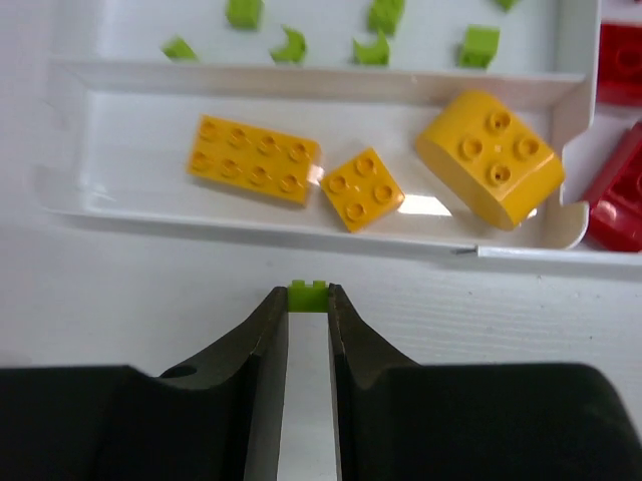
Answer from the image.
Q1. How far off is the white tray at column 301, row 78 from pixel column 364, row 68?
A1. 0.033 m or so.

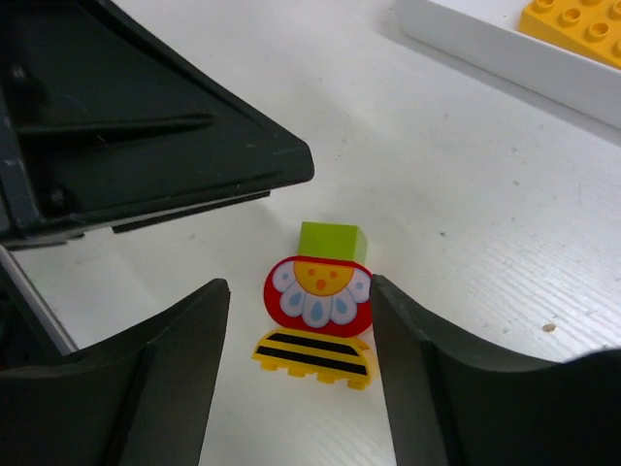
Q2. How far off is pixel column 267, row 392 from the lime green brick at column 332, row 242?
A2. 0.100 m or so.

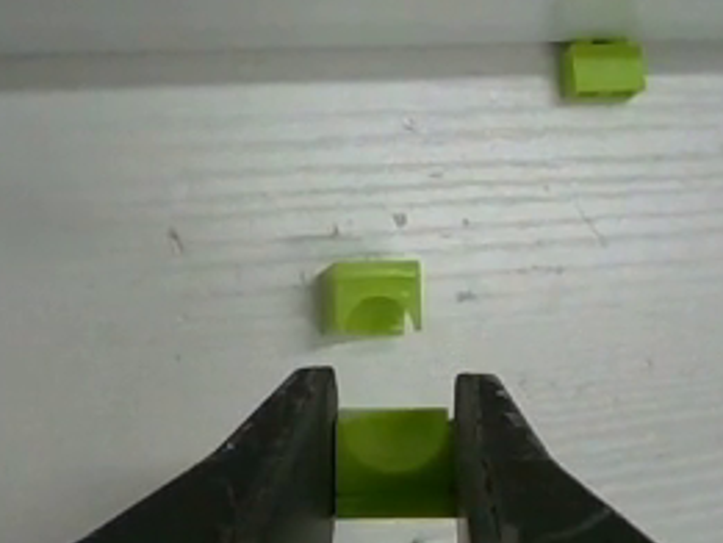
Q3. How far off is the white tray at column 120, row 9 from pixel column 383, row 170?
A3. 0.059 m or so.

